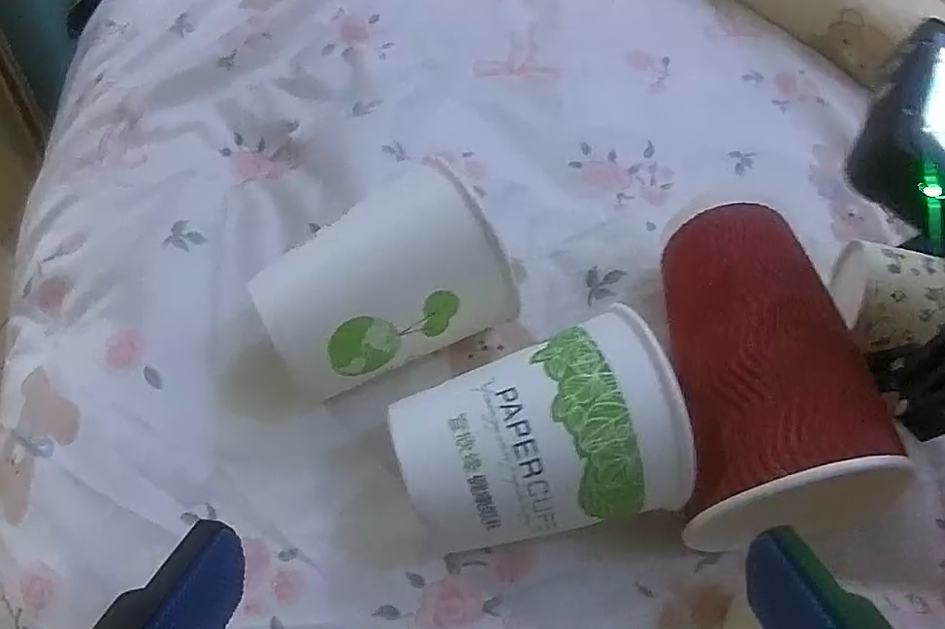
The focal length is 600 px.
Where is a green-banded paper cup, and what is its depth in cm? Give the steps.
Location: (538, 430)
Opposite edges: (410, 501), (681, 393)
Span in the image = √((681 − 410)² + (501 − 393)²) = 292 px
True span ≈ 8.5 cm
Depth = focal length × true span / span in the image = 600 × 8.5 / 292 = 17.5 cm
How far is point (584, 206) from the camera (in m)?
0.29
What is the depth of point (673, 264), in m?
0.23
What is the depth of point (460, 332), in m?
0.21
